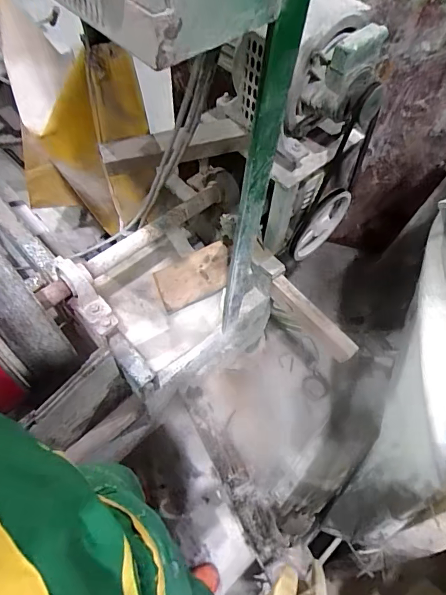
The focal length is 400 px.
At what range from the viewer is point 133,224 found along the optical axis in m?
1.030

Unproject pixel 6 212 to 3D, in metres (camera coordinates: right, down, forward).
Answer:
(-0.587, -0.231, 1.097)

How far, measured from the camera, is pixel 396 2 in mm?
882

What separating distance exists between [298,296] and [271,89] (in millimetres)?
614

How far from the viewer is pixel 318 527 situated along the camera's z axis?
0.986m

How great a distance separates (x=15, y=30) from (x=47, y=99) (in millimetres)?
156

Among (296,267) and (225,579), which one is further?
(296,267)

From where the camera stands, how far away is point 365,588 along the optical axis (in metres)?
1.130

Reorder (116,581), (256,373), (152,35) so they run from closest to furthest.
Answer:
1. (116,581)
2. (152,35)
3. (256,373)

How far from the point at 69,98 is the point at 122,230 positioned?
1.056ft

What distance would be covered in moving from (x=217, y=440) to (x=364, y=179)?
3.186 feet

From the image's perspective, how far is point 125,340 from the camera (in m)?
0.928

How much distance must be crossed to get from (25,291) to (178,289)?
0.423m

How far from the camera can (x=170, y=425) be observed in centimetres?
130.4

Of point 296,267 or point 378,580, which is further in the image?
point 296,267

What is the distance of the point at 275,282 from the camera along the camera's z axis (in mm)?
1041

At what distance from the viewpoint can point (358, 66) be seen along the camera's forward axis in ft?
2.311

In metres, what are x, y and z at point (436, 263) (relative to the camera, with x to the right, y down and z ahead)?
(0.465, -0.074, 0.880)

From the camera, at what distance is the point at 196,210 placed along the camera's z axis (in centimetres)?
95.2

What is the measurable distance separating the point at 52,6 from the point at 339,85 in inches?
38.25

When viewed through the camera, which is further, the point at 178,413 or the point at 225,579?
the point at 178,413

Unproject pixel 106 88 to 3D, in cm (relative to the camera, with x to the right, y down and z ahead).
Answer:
(-21.6, -38.6, 74.9)

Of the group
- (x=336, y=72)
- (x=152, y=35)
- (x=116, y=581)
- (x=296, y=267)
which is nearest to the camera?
(x=116, y=581)
